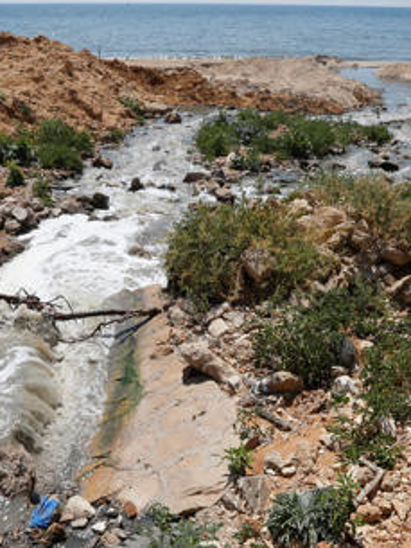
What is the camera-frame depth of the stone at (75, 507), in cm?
485.5
